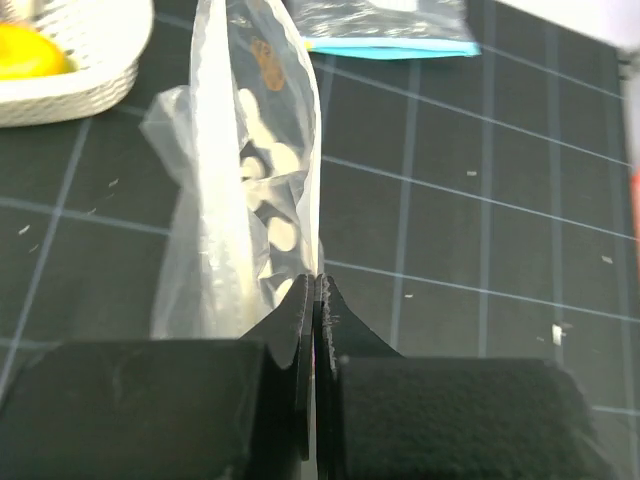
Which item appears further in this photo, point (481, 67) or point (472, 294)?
point (481, 67)

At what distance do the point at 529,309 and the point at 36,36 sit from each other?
52.8cm

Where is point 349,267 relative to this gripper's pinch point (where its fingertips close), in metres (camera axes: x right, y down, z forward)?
(0.031, 0.010, 0.242)

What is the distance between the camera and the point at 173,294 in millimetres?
339

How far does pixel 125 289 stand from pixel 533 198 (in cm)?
46.2

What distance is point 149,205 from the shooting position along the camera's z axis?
0.349 metres

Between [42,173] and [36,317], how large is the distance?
12.1cm

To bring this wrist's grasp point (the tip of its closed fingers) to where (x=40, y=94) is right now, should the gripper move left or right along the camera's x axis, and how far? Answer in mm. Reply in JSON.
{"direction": "left", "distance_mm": 187}

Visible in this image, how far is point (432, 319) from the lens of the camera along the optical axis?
405 millimetres

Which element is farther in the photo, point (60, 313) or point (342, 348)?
point (60, 313)

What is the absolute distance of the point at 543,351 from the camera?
1.431 ft

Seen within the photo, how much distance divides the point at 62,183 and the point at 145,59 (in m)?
0.144

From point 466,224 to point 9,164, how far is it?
443 millimetres

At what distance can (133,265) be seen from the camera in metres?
0.335

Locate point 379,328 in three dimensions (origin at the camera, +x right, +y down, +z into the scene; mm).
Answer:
(57, 88, 386)

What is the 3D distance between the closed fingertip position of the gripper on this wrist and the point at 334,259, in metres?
0.240

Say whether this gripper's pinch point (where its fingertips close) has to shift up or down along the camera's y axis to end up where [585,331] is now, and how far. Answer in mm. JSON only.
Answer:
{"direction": "down", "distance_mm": 91}

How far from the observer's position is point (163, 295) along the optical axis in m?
0.337

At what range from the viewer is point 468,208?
1.470ft

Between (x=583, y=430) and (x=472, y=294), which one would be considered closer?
(x=583, y=430)

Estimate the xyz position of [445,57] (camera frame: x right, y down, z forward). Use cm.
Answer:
(15.6, -22.9, 48.8)

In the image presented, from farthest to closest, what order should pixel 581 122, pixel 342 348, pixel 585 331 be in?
pixel 581 122 > pixel 585 331 > pixel 342 348

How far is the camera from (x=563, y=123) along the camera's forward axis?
1.718 feet

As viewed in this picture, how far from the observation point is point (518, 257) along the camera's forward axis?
454 millimetres

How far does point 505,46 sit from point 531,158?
0.162 meters

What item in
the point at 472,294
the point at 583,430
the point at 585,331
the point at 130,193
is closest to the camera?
the point at 583,430

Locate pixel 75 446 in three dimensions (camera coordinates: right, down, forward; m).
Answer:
(-0.019, 0.016, 0.029)
